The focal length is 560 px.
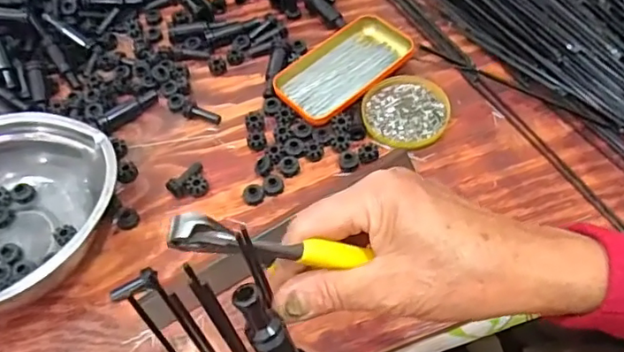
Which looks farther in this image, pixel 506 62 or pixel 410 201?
pixel 506 62

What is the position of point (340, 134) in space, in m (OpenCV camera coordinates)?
(0.028, -0.040, 0.543)

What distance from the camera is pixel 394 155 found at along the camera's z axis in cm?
52.2

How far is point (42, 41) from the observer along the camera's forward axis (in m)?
0.63

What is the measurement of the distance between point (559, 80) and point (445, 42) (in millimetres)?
125

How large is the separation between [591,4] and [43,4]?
59.9cm

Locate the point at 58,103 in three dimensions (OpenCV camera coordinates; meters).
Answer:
(-0.268, -0.076, 0.595)

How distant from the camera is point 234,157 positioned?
1.795 ft

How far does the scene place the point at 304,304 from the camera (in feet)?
0.89

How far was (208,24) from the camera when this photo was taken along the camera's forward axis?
64.2 cm

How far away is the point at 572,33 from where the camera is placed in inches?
22.43

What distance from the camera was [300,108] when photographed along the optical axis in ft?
1.83

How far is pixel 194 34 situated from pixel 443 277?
18.72 inches

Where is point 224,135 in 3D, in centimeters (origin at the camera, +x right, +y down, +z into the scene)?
(-8.7, -4.0, 56.1)

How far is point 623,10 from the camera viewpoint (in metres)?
0.56

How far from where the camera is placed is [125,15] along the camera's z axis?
2.204 feet

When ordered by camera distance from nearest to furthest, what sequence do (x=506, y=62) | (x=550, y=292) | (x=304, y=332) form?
(x=550, y=292) → (x=304, y=332) → (x=506, y=62)

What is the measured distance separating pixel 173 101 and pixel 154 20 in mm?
142

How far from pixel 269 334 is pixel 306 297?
25mm

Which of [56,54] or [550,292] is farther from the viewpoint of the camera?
[56,54]

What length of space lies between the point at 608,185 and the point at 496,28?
0.21 m

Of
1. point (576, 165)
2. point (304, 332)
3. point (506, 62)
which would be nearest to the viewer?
point (304, 332)
